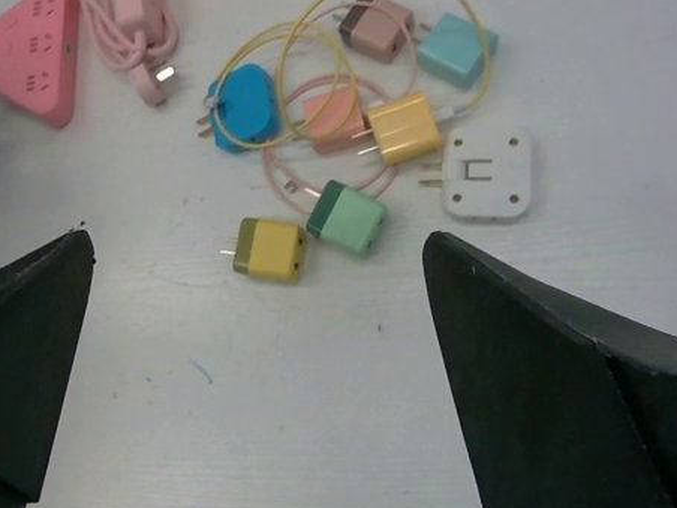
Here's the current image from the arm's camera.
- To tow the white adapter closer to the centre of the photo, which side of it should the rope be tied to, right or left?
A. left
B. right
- A
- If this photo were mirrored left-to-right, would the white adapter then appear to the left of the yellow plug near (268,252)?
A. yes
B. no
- A
